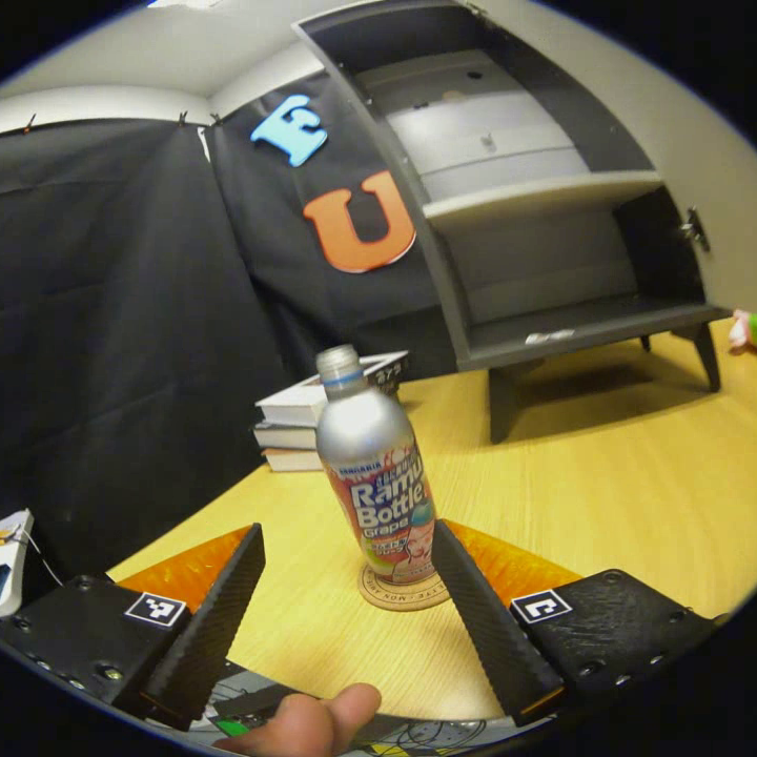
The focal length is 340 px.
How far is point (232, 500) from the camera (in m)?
0.477
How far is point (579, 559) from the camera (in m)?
0.188
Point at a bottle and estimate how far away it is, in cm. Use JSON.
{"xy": [364, 429], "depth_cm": 18.7}
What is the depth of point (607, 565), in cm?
16.6
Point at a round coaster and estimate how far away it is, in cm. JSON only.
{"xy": [421, 595], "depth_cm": 20.7}
